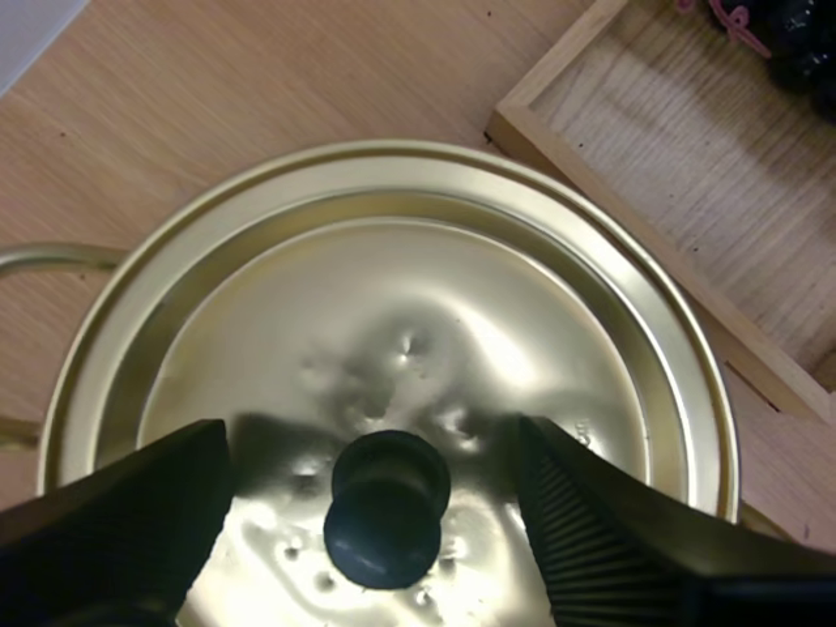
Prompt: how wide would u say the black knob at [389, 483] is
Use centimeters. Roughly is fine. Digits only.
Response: 2

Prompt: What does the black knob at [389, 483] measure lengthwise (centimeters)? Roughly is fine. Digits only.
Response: 3

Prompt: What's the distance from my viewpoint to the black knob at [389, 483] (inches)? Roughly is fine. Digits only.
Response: 4

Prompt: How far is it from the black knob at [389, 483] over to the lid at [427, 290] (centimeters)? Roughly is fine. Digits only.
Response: 5

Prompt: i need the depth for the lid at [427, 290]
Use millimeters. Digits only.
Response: 125

